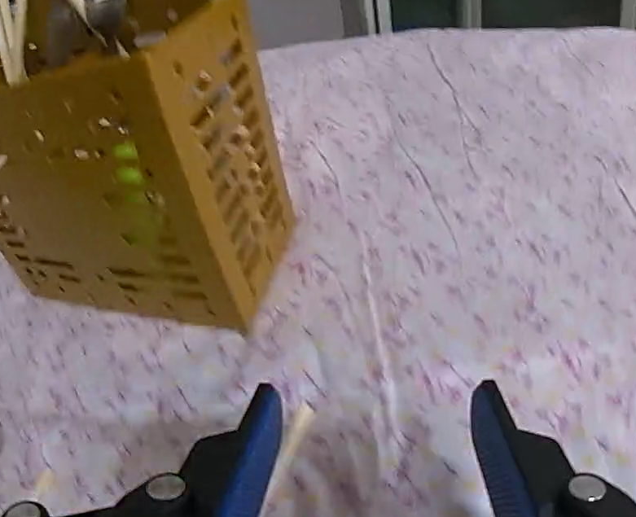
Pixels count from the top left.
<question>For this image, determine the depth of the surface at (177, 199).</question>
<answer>17 cm.</answer>
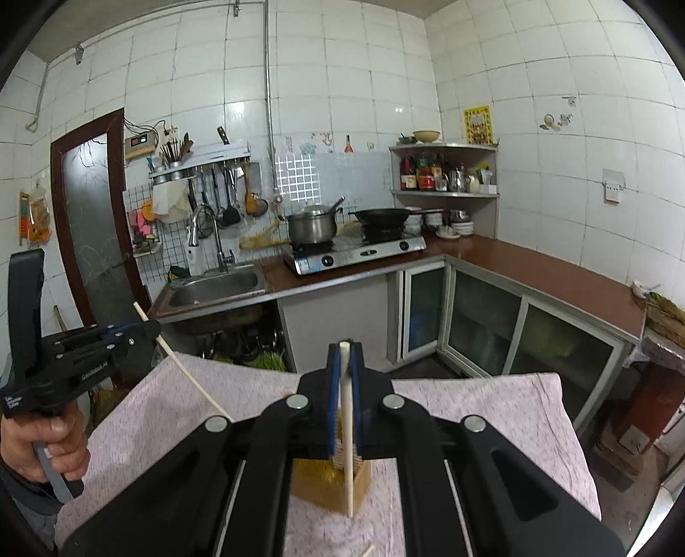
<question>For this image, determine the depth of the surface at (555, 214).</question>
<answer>114 cm.</answer>
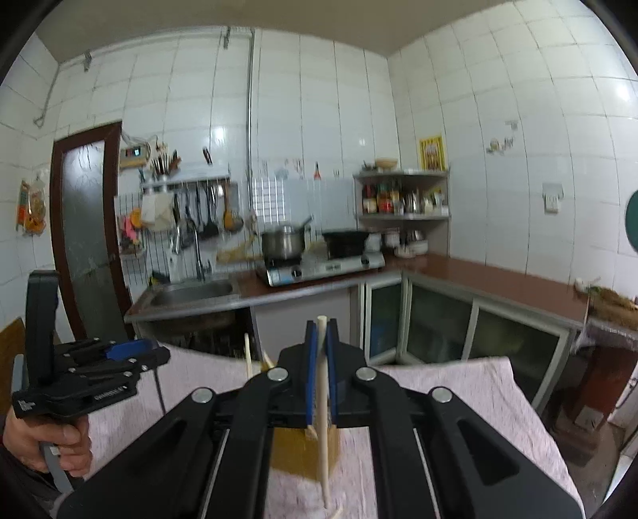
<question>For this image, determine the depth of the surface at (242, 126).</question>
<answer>145 cm.</answer>
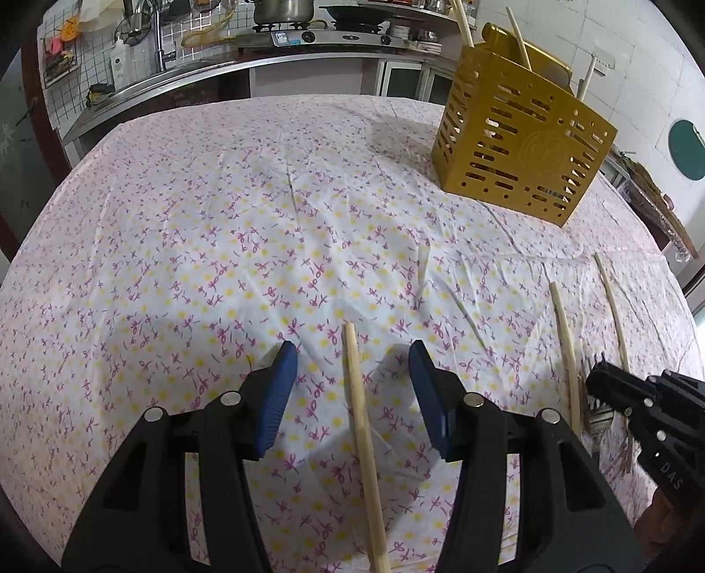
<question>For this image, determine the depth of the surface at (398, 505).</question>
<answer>9 cm.</answer>
